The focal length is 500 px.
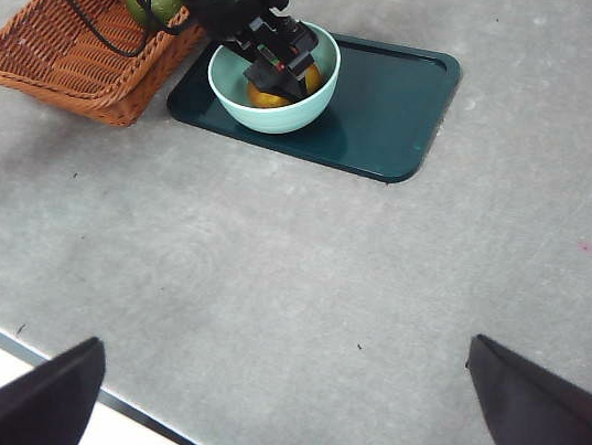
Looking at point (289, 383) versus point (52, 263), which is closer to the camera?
point (289, 383)

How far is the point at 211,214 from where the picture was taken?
1.442 feet

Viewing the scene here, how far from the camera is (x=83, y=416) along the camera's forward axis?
11.0 cm

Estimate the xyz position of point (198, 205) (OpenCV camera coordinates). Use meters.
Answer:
(-0.088, -0.015, 0.447)

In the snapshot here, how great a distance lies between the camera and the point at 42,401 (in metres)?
0.095

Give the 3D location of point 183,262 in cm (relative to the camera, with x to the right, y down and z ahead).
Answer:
(-9.5, 3.3, 41.6)

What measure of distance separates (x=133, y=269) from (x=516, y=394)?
366mm

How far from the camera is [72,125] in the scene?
20.64 inches

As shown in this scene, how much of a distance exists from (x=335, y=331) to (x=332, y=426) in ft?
0.218

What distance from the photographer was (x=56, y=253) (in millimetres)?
436

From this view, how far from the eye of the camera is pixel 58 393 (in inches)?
3.94

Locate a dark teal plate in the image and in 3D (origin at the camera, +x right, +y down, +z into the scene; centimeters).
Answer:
(389, 114), at (8.8, -10.2, 47.4)

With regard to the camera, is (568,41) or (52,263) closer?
(52,263)

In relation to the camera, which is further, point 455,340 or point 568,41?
point 568,41

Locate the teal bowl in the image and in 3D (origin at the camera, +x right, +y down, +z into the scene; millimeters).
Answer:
[255, 114], at (-35, -92, 424)

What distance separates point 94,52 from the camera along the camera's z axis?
22.56 inches

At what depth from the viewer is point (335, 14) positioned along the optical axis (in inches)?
22.44

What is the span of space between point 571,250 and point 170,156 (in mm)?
357

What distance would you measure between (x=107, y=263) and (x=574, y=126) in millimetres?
425
